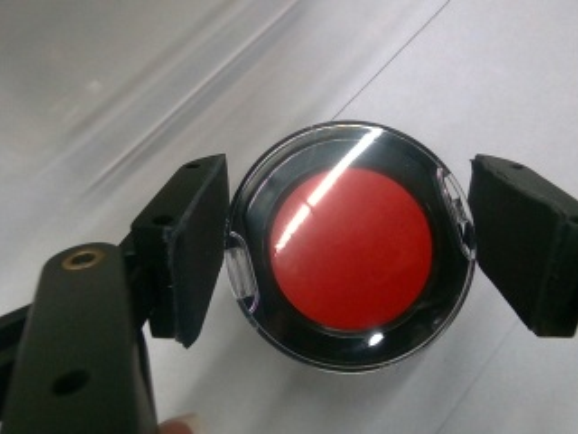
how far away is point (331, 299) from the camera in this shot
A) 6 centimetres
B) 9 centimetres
B

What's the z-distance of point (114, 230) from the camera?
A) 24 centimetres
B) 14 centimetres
B

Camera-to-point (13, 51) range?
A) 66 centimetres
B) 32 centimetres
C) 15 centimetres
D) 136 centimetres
C

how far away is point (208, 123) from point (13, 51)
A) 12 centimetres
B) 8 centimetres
B

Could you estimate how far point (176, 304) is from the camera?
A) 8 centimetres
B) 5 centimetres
A

